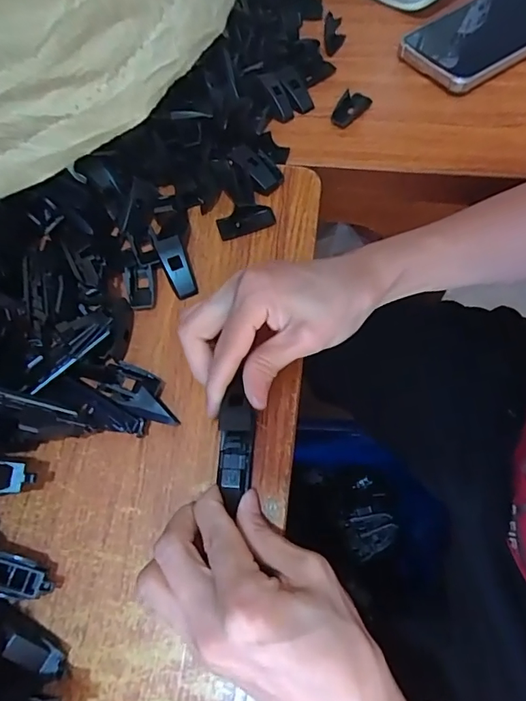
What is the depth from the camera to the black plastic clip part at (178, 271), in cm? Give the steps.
Opposite edges: (165, 237), (190, 297)
Real size parallel to the image plane ~ 4.4 cm
Apparent size = sqrt((190 - 165)**2 + (297 - 237)**2) = 65 px
Focal length ~ 470 px
Distance from the camera = focal length * real size / apparent size = 470 * 4.4 / 65 = 31.8 cm
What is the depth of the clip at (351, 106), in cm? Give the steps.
Opposite edges: (361, 93), (336, 127)
Real size parallel to the image plane ~ 3.5 cm
Apparent size = sqrt((361 - 336)**2 + (127 - 93)**2) = 42 px
Distance from the camera = focal length * real size / apparent size = 470 * 3.5 / 42 = 39.2 cm
